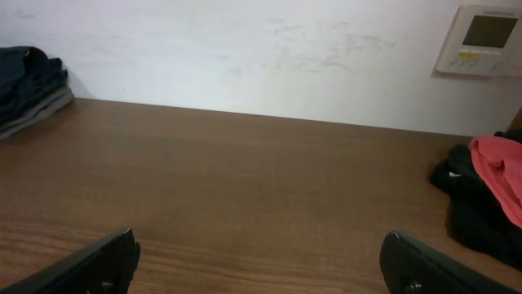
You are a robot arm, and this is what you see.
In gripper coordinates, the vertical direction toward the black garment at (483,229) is down.
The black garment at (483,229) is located 38.4 cm from the end effector's fingertips.
